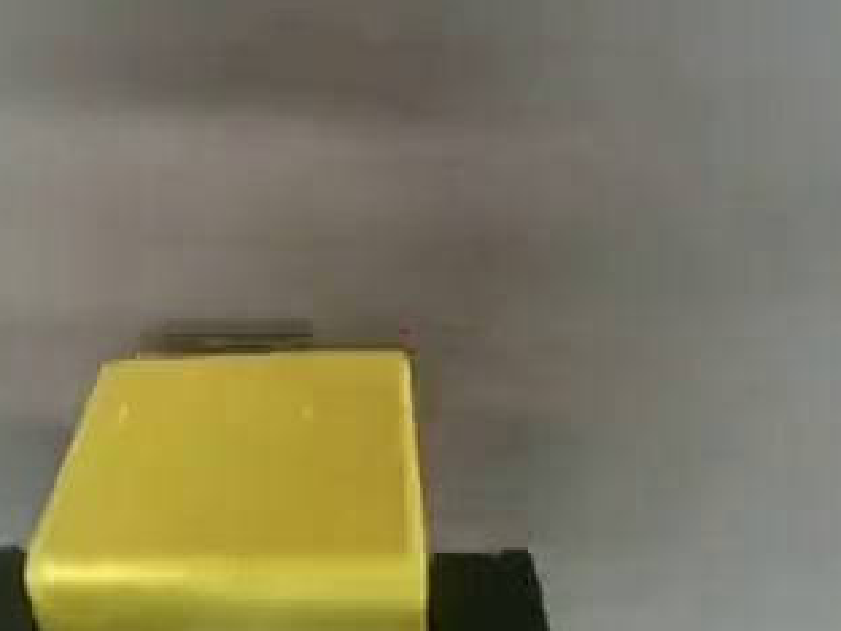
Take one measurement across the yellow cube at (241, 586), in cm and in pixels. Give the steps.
Real size ≈ 4.5 cm
Edge pixels: (28, 586), (424, 586)
Apparent size = 424 - 28 = 396 px
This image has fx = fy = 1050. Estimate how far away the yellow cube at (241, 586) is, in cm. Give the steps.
Depth = focal length × real size / apparent size = 1050 × 4.5 / 396 = 11.9 cm
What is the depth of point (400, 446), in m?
0.14
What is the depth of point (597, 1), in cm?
16.1
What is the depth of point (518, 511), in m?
0.20
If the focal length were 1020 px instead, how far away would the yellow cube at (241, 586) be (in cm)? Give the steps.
Depth = focal length × real size / apparent size = 1020 × 4.5 / 396 = 11.6 cm
